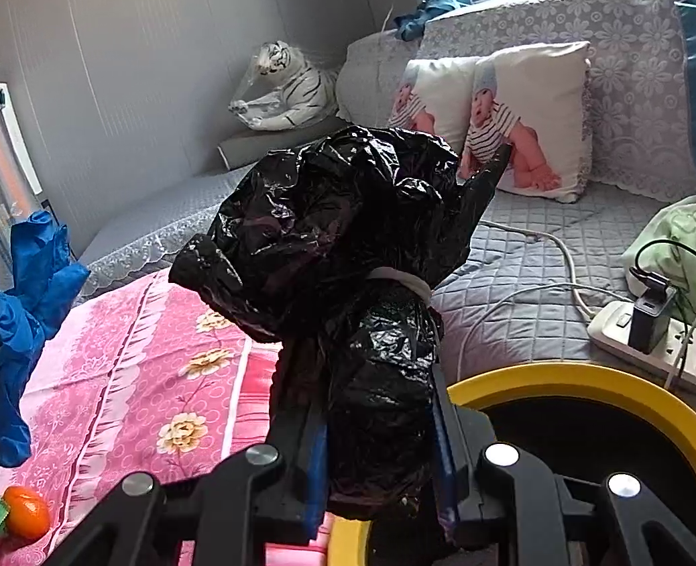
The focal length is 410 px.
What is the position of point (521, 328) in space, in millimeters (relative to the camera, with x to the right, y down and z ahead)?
(216, 58, 483)

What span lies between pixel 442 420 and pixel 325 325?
4.2cm

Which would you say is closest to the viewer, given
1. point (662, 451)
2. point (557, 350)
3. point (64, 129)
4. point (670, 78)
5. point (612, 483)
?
point (612, 483)

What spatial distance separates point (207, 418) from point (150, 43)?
236.2 centimetres

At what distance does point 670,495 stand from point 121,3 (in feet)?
9.08

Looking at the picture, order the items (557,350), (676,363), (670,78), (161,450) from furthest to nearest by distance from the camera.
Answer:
(670,78) → (557,350) → (676,363) → (161,450)

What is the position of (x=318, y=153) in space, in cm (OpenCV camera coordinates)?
(-1.0, -4.0, 12.5)

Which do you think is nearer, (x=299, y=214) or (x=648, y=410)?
(x=299, y=214)

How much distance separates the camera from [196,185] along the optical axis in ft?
6.47

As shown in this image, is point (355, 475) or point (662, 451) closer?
point (355, 475)

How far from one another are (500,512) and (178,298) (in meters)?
0.53

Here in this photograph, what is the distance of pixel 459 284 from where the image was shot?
61.7 centimetres

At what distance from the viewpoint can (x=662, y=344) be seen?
0.35 meters

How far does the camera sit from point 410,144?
130 millimetres

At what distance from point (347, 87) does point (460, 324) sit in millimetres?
1834

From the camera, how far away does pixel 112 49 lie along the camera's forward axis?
178.8 cm

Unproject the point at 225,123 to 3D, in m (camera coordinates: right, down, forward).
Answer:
(-0.730, -0.922, 2.216)

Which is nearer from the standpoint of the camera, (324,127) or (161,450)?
(161,450)

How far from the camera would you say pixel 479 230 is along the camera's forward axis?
75.1 cm

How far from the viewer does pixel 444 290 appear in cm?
62.0

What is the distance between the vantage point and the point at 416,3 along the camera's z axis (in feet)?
5.67

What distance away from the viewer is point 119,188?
6.962ft

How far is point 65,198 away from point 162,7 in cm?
124.3
